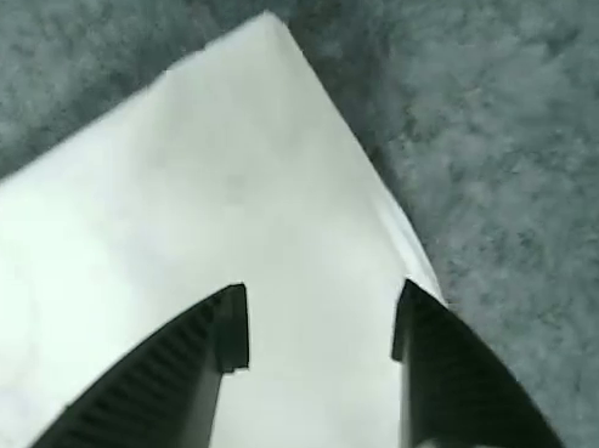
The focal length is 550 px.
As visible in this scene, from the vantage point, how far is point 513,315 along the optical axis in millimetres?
198

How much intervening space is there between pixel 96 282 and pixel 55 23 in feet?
0.289

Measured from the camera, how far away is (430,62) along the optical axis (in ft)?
0.595

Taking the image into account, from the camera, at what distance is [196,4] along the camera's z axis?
0.176 meters

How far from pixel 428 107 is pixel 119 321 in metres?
0.130

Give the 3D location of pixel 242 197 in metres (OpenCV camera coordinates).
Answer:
(-0.020, -0.009, 0.188)

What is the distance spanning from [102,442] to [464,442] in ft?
0.176

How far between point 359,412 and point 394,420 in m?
0.013

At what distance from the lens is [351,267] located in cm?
19.4

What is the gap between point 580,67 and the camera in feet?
0.599

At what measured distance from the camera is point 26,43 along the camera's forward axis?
0.177 meters

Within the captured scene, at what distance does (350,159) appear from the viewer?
0.612 ft

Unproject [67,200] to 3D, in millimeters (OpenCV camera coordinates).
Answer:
(-80, -8, 187)

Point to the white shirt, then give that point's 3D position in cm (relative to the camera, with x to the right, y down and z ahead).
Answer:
[174, 243], at (-4.4, 0.7, 19.1)

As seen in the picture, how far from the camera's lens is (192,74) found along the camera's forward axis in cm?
18.0
